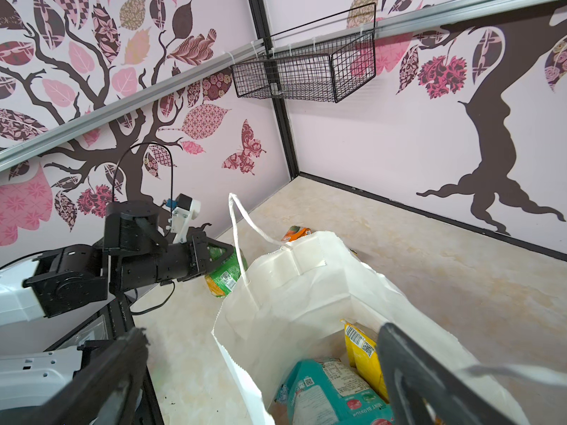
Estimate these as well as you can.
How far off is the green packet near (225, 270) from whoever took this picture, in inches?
18 inches.
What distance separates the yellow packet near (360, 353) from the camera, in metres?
0.37 metres.
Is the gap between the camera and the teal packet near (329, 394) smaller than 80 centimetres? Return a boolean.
True
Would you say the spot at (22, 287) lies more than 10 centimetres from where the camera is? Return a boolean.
True
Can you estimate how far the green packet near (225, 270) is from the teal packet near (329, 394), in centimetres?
25 centimetres.
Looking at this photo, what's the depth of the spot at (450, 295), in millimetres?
494 millimetres.
